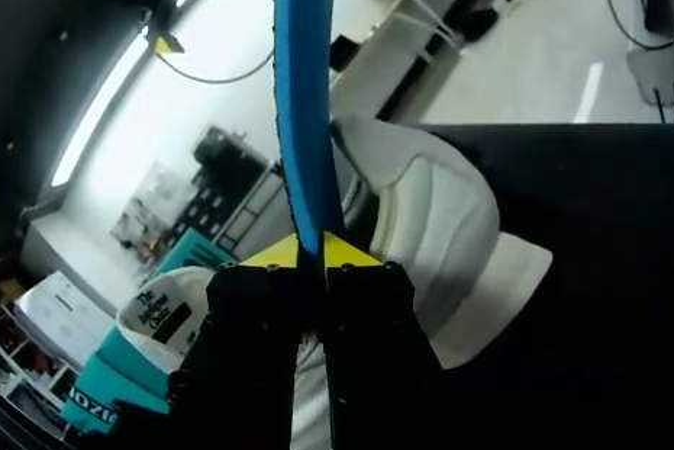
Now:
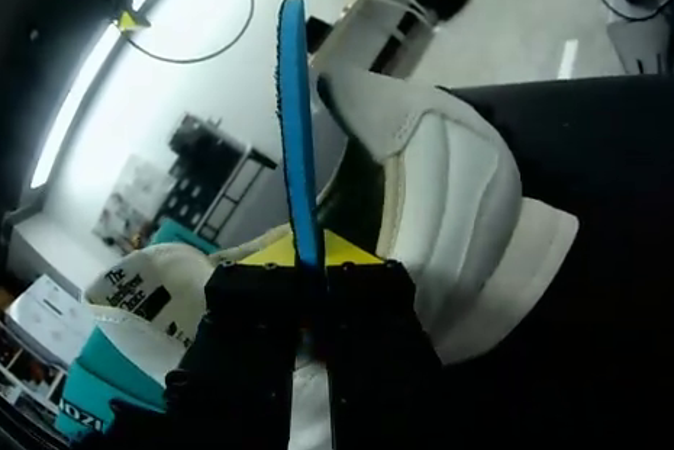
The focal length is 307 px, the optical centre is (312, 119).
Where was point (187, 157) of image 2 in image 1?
[210, 168]
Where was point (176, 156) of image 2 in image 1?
[199, 166]
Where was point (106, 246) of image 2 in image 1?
[123, 248]
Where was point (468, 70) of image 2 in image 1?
[493, 93]
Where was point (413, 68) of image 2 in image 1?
[439, 90]
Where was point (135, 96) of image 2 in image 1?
[162, 104]
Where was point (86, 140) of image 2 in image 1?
[110, 143]
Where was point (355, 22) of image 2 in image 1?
[383, 41]
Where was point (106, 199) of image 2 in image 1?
[126, 203]
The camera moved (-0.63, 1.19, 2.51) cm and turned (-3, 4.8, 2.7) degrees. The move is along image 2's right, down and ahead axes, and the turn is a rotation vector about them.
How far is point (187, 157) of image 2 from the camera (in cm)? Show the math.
Same point in image 1: (210, 168)
Lens distortion: too large to triangulate
Depth ≈ 255.5 cm
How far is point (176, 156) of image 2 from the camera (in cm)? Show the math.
Same point in image 1: (199, 166)
Lens distortion: too large to triangulate
Depth ≈ 256.8 cm
